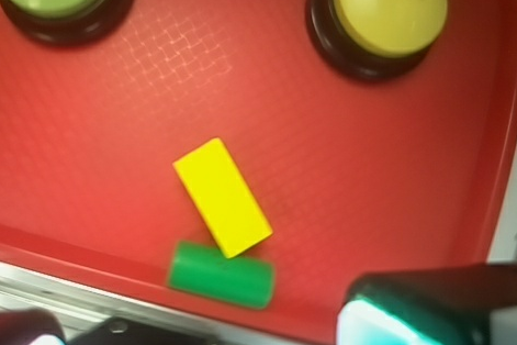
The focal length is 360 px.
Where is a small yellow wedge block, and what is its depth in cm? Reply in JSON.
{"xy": [209, 174], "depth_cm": 20.6}
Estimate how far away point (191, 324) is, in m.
0.227
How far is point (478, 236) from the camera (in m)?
0.233
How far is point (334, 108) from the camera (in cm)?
23.3
